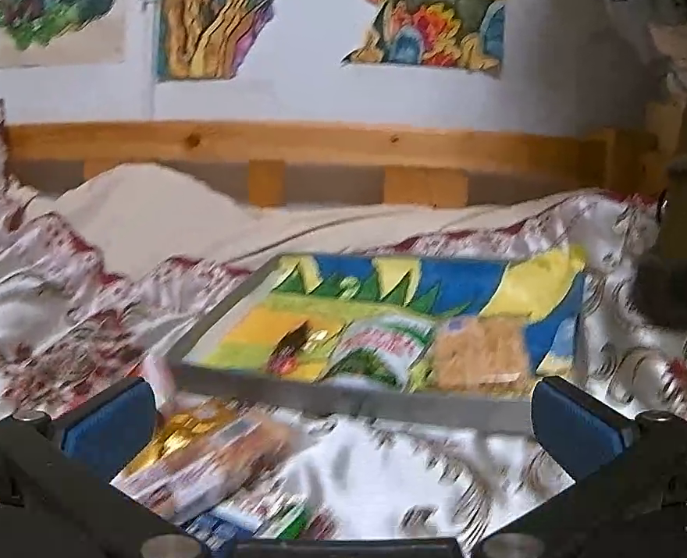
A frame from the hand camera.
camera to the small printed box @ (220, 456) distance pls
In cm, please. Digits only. 36
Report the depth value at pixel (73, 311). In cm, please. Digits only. 63
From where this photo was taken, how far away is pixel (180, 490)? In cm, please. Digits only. 33
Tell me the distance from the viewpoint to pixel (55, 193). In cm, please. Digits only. 83
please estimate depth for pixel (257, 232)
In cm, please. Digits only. 76
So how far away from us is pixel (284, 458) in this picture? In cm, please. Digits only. 40
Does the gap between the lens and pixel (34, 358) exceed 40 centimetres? yes
